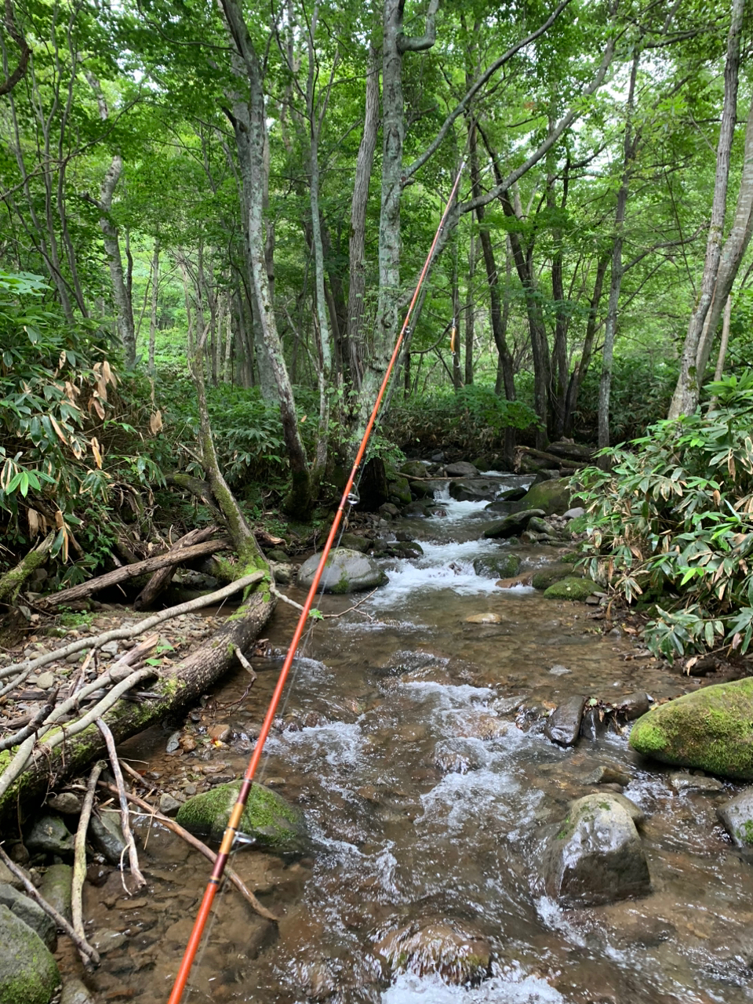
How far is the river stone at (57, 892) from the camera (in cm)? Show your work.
Edge pixels: (67, 865), (65, 918)
Real span: about 26.0 cm
Span in pixels = sqrt((67 - 65)^2 + (918 - 865)^2) = 53 px
Focal length: about 540 px
Distance = focal length * real span / span in pixels = 540 * 26.0 / 53 = 264.9 cm
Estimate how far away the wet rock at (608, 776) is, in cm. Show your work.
Edge pixels: (582, 777), (629, 780)
Real span: about 32.3 cm
Span in pixels = sqrt((629 - 582)^2 + (780 - 777)^2) = 47 px
Distance = focal length * real span / span in pixels = 540 * 32.3 / 47 = 371.1 cm
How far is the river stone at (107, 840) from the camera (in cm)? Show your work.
Edge pixels: (104, 810), (115, 865)
Real span: about 30.7 cm
Span in pixels = sqrt((115 - 104)^2 + (865 - 810)^2) = 56 px
Distance = focal length * real span / span in pixels = 540 * 30.7 / 56 = 296.0 cm
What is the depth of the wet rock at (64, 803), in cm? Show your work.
Edge pixels: (46, 802), (82, 802)
Real span: about 19.6 cm
Span in pixels = 82 - 46 = 36 px
Distance = focal length * real span / span in pixels = 540 * 19.6 / 36 = 294.0 cm
